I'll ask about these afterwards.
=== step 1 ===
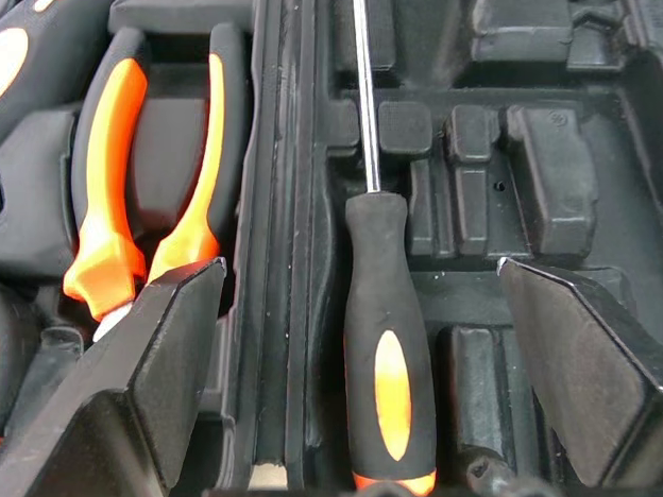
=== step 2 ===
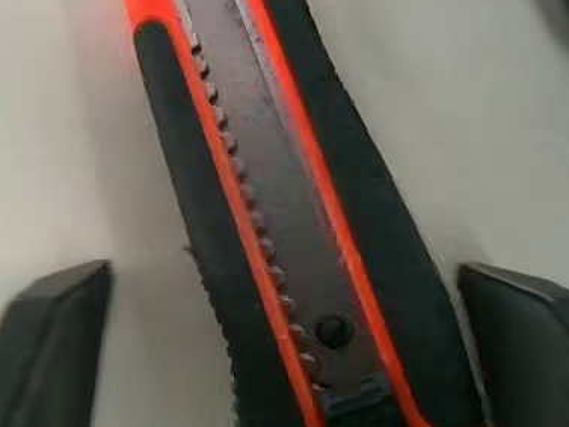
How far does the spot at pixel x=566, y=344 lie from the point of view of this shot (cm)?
Around 7.3cm.

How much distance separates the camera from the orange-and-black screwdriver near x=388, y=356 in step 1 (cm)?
Around 10.6cm.

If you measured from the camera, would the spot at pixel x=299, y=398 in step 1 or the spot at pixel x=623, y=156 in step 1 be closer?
The spot at pixel x=299, y=398 in step 1.

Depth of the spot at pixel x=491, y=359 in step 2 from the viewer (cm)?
Around 9.4cm.

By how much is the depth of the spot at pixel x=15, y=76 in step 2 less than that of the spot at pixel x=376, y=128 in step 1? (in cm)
3.2cm.

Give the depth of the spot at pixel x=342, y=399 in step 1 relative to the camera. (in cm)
Around 11.1cm.

